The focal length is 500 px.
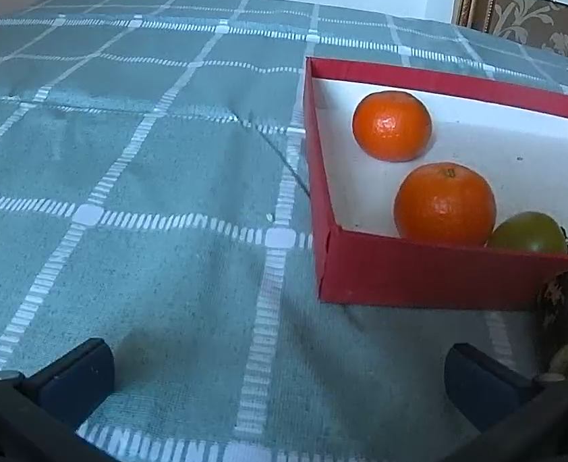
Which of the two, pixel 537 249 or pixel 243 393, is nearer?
pixel 243 393

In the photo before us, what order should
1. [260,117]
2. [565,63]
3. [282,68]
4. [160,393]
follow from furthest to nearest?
[565,63], [282,68], [260,117], [160,393]

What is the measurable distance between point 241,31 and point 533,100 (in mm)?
281

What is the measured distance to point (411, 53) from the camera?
0.458m

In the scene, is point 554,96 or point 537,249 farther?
point 554,96

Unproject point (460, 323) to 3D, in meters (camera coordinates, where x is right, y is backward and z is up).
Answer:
(0.067, -0.182, -0.035)

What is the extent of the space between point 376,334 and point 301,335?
0.089ft

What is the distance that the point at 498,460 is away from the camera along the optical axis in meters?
0.067

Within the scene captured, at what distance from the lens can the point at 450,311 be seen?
0.186 meters

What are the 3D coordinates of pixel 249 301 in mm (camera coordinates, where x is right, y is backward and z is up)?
(-13, -182, -26)

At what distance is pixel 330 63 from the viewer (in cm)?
31.0

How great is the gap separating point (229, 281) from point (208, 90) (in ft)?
0.623

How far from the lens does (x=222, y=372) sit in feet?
0.511

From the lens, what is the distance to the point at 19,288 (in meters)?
0.173

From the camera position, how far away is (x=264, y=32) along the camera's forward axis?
465 mm

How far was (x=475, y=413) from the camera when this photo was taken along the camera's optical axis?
0.383 ft

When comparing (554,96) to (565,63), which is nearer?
(554,96)

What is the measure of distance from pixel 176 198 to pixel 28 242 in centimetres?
7.1

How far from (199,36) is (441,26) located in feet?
1.034

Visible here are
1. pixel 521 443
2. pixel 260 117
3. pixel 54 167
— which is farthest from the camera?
pixel 260 117

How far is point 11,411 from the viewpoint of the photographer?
78 mm

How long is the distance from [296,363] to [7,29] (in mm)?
487

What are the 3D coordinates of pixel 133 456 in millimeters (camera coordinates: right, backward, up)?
(-42, -127, -63)
